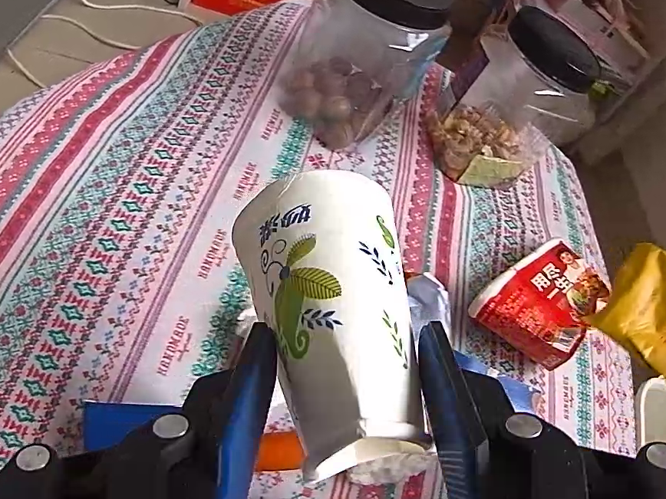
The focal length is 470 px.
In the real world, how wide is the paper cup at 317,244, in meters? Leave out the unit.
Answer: 0.033
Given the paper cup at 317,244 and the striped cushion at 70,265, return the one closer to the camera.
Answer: paper cup
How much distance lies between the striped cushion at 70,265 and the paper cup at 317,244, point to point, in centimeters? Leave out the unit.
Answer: 23.2
